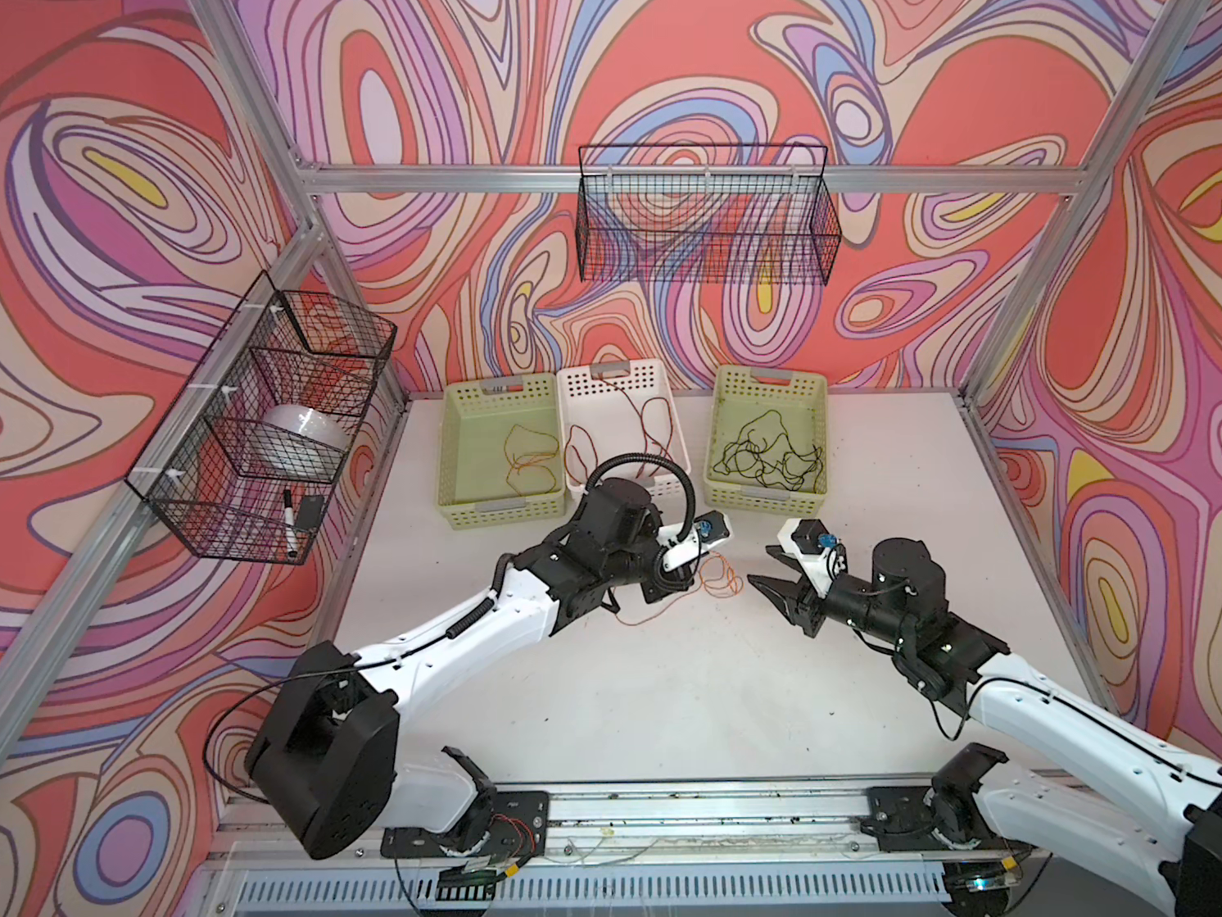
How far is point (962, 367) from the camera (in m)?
1.258
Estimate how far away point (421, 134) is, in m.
0.892
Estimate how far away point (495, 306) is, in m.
1.125
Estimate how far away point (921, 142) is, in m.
0.920
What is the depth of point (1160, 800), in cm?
43.9
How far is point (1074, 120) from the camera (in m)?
0.889
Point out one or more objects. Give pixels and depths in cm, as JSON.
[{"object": "orange cable", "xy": [533, 465], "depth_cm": 109.7}]
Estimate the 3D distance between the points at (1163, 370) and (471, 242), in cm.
104.9
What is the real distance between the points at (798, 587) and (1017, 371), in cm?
75.0
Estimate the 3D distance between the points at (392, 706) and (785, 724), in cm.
57.8
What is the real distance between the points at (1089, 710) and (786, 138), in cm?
83.3
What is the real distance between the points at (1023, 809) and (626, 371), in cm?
91.0
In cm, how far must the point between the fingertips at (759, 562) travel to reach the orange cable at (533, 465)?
49.4
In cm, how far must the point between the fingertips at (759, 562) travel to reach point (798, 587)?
8.9
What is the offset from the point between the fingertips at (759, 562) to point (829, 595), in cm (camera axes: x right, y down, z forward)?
6.6, 2.2, -8.7
